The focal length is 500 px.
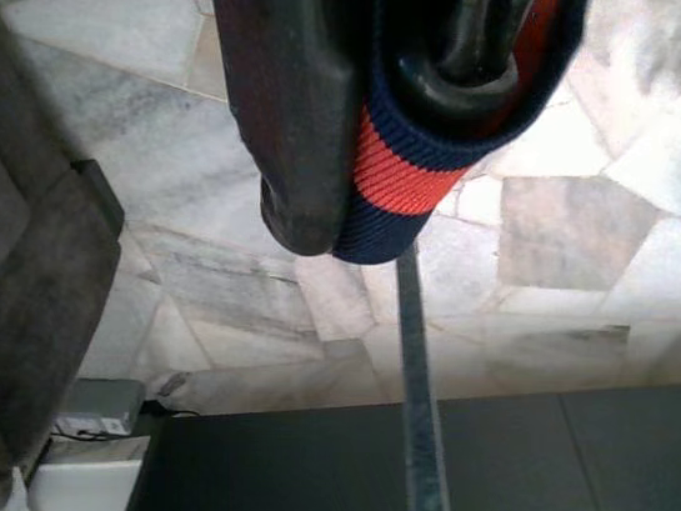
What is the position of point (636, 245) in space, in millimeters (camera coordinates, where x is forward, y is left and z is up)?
(899, -525, 18)

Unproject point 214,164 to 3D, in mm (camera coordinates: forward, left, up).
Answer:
(825, 205, 148)

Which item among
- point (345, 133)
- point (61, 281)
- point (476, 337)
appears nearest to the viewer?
point (345, 133)

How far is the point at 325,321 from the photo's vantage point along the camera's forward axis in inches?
41.23

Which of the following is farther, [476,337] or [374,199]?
[476,337]

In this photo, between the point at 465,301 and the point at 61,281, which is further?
the point at 465,301

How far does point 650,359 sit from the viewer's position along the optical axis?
108.5cm

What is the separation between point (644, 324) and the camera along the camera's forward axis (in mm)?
1020

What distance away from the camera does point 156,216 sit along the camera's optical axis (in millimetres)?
894

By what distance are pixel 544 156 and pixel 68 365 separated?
758 millimetres

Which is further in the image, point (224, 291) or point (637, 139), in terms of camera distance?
point (224, 291)

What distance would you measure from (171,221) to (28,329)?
347 millimetres

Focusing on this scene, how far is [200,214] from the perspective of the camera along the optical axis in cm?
88.7

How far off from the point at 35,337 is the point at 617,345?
3.509ft

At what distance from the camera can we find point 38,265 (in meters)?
0.63

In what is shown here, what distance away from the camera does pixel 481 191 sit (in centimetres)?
84.1

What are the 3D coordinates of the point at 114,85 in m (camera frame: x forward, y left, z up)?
(0.753, 0.336, 0.252)

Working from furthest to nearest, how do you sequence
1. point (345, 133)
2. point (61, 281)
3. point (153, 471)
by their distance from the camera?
point (153, 471) > point (61, 281) > point (345, 133)

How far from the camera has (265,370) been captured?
1160 millimetres

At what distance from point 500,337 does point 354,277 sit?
0.35 m

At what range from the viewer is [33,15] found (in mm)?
698

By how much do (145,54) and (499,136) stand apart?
771 mm

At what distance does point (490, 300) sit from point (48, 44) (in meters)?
0.85
